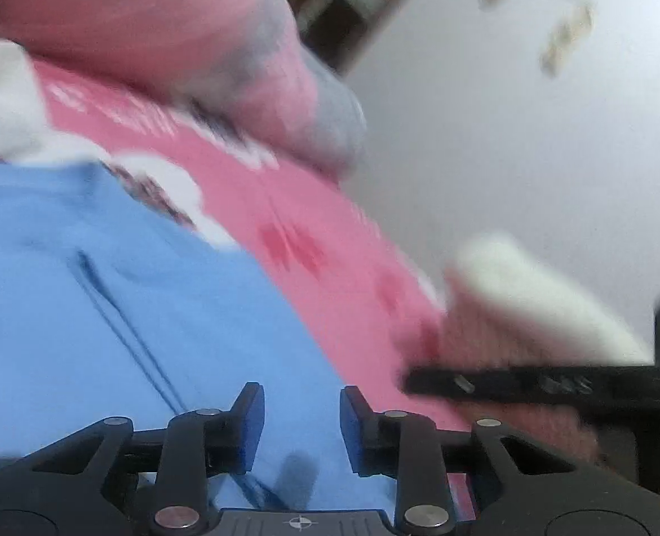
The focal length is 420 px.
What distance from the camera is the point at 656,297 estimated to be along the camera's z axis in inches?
41.00

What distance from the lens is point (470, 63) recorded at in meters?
1.498

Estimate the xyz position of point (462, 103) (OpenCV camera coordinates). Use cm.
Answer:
(51.8, -64.2, 150.7)

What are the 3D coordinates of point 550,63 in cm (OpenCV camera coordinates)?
(83.4, -77.8, 130.4)

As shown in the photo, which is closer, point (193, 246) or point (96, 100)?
point (193, 246)

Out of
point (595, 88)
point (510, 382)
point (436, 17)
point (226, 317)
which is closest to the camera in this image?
point (510, 382)

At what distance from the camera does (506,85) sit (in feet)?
4.607

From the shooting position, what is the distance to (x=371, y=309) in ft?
1.367

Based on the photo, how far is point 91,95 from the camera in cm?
38.1

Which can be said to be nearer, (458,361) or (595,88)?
(458,361)

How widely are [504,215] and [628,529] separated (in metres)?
1.453

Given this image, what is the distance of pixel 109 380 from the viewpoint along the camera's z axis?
0.147 meters

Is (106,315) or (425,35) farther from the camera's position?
(425,35)

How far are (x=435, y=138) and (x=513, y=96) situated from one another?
0.352 metres

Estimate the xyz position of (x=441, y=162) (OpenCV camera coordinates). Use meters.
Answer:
(0.422, -0.402, 1.531)

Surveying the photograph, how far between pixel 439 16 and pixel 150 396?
194.5 centimetres

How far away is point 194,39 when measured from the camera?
1.598ft

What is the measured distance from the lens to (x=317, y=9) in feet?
8.172

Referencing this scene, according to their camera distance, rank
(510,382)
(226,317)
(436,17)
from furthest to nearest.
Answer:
(436,17)
(226,317)
(510,382)

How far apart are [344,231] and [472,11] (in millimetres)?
1531

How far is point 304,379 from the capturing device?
0.749 ft

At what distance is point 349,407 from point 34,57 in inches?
19.51

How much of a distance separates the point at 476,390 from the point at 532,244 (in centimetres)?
128.0
